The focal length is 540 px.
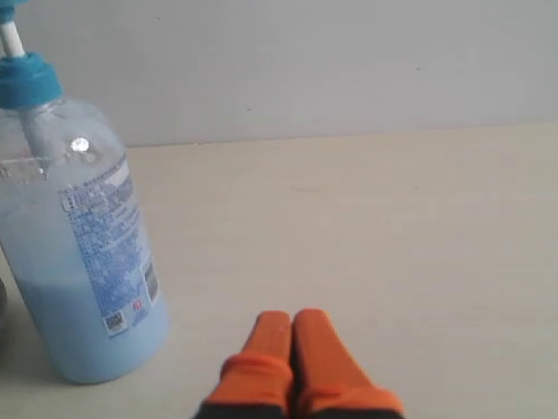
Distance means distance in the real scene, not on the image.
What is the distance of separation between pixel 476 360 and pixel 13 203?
0.30 metres

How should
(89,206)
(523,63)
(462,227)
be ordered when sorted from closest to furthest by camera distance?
(89,206) → (462,227) → (523,63)

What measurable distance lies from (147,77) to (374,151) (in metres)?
0.29

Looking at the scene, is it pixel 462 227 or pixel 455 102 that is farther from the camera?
pixel 455 102

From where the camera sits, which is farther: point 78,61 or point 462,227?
point 78,61

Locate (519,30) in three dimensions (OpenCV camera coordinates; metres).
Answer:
(0.263, -0.196, 0.596)

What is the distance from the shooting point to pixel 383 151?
24.74 inches

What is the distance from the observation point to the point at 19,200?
0.30m

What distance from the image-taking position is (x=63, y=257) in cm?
32.1

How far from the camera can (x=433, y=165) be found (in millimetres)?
590

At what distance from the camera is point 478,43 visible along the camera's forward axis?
608 mm

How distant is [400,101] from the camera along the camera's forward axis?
65.2cm

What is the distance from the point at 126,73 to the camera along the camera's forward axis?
665mm

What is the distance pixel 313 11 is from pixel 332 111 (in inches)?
4.73

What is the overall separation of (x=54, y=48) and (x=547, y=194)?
0.57 metres

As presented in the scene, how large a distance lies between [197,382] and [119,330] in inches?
2.47

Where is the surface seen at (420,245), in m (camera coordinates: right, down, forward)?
(0.123, 0.031, 0.474)

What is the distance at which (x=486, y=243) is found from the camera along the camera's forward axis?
0.47 m

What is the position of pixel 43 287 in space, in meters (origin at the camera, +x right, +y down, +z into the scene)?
(-0.142, 0.047, 0.334)

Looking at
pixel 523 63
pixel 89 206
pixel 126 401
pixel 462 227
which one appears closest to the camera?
pixel 89 206

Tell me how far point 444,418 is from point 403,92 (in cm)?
41.5

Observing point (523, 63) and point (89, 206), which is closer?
point (89, 206)

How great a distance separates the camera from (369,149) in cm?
63.7
